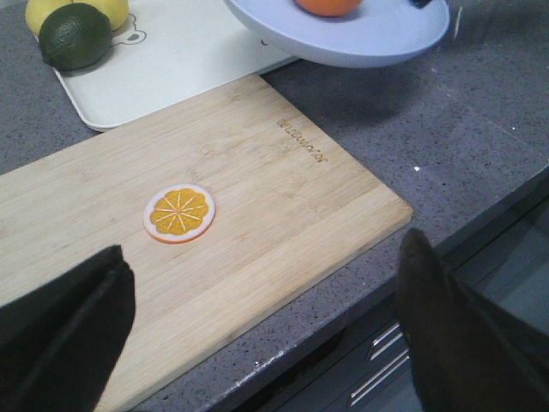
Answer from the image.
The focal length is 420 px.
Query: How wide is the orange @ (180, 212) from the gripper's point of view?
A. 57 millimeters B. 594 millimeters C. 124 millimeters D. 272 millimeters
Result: A
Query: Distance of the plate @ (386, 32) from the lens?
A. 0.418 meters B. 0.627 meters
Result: A
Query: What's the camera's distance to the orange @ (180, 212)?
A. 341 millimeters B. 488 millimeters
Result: A
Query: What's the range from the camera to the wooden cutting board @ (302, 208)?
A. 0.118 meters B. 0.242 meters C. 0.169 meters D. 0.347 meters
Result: D
